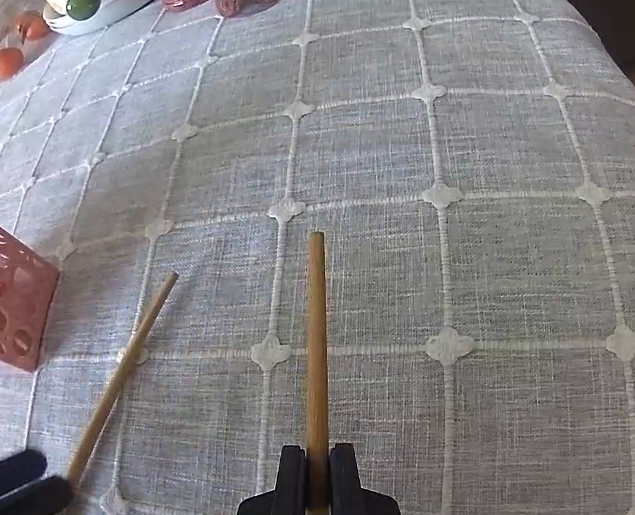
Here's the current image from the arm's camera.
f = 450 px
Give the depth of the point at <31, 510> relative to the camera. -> About 0.130 m.
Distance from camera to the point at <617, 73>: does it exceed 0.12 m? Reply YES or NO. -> YES.
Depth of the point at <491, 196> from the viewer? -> About 0.187 m.
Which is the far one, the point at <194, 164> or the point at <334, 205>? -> The point at <194, 164>.
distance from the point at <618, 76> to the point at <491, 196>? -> About 0.127 m.
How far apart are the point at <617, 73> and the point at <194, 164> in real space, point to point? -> About 0.249 m.
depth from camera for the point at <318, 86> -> About 0.249 m.
